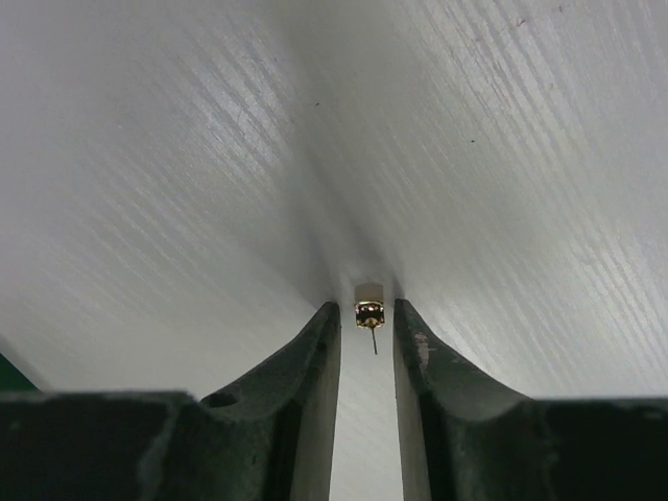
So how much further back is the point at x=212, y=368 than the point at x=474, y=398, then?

3.9 in

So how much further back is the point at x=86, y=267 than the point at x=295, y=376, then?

2.3 in

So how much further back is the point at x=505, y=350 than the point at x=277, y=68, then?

1.9 in

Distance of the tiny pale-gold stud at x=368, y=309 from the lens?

5.7 in

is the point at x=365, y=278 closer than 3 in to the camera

no

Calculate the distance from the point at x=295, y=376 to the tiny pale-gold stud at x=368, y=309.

2.5 in

